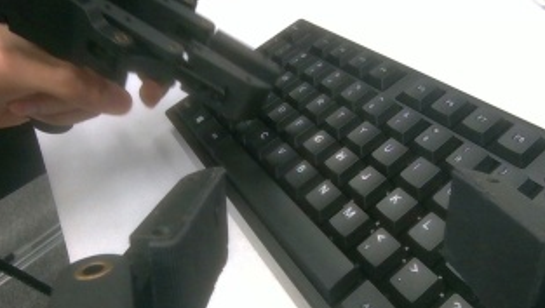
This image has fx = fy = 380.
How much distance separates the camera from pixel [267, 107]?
23.4 cm.

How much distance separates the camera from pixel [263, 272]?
18.2 cm.

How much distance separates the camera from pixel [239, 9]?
38.6 cm.

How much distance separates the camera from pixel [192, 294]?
7.6 cm.

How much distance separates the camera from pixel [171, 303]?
7.0 cm.

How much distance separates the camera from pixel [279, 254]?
17.0 cm.

